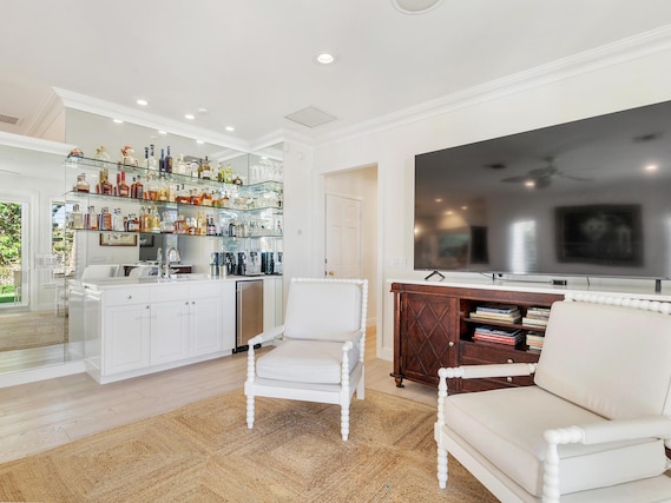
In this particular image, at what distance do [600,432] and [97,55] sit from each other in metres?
3.65

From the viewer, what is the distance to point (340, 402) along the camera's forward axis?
217 centimetres

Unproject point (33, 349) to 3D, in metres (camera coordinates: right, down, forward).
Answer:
(-2.82, 0.92, 3.35)

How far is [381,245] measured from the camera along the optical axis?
389 cm

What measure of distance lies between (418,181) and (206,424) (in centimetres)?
258

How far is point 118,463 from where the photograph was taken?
195 cm

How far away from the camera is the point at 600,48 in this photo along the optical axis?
247cm

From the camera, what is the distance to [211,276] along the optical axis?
4233 millimetres

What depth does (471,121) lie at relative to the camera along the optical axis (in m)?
3.25

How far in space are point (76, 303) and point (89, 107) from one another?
75.4 inches

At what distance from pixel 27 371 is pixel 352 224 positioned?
12.9ft

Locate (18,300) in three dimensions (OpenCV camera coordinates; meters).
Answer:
(-2.96, 0.46, 3.34)

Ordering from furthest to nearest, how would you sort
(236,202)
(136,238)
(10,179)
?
(236,202), (136,238), (10,179)

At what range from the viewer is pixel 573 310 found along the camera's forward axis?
1726mm

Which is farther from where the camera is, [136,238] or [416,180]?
[136,238]

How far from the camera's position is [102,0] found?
2.09 m

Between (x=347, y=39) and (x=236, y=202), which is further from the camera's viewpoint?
(x=236, y=202)

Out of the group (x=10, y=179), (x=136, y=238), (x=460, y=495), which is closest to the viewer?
(x=460, y=495)

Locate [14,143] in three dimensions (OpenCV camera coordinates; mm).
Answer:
(-2852, -965, 3185)

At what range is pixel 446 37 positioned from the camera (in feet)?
7.90

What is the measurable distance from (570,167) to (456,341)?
1.47 meters

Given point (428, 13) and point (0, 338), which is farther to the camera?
point (0, 338)

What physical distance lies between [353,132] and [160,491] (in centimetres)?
369
